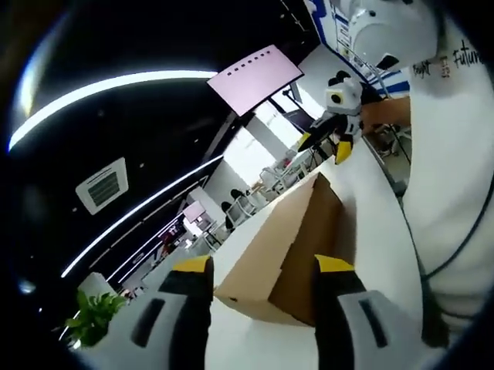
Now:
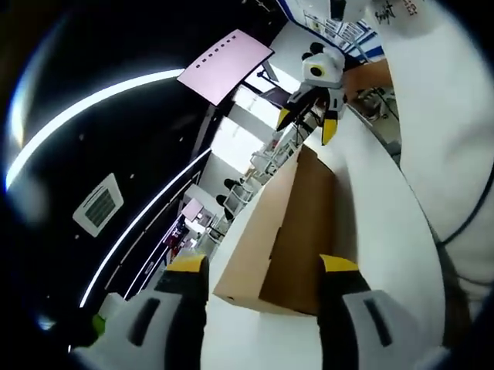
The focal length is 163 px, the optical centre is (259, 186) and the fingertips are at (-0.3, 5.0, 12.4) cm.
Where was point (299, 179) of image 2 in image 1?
[312, 204]
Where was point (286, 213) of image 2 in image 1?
[299, 232]
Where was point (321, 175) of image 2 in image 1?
[330, 203]
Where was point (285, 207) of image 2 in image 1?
[299, 227]
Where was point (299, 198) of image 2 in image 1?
[309, 221]
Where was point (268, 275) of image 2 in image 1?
[278, 282]
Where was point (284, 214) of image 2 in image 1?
[297, 233]
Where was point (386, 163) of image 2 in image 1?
[390, 201]
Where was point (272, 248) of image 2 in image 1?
[283, 260]
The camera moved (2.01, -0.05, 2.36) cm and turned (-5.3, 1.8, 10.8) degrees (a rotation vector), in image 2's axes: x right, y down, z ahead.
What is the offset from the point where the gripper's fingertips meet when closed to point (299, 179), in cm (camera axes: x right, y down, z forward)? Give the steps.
Match in image 1: (312, 204)
Lens distortion: small
Without the rotation = (312, 204) rotated by (5.3, -1.8, -10.8) degrees = (307, 179)
Shift in x = 307 − 299 = 8 px, too small to triangulate
Estimated depth ≈ 24.4 cm
Right of the camera = (x − centre x) × depth ÷ focal length = (299 − 259) × 24.4 ÷ 163 = 6.0 cm
Down from the camera = (y − centre y) × depth ÷ focal length = (179 − 186) × 24.4 ÷ 163 = -1.0 cm
From the fingertips = (right, down, depth) − fingertips = (6.0, -1.0, 24.4) − (-0.3, 5.0, 12.4) = (6.3, -6.0, 12.0) cm
Is that point where the fingertips would close? no
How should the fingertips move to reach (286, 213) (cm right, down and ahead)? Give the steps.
Match in image 1: (299, 232)
Lens distortion: too large to triangulate
Estimated depth ≈ 18.9 cm
Right of the camera = (x − centre x) × depth ÷ focal length = (286 − 259) × 18.9 ÷ 163 = 3.1 cm
Down from the camera = (y − centre y) × depth ÷ focal length = (213 − 186) × 18.9 ÷ 163 = 3.1 cm
From the fingertips = (right, down, depth) − fingertips = (3.1, 3.1, 18.9) − (-0.3, 5.0, 12.4) = (3.4, -1.9, 6.5) cm
Is that point where the fingertips would close? no
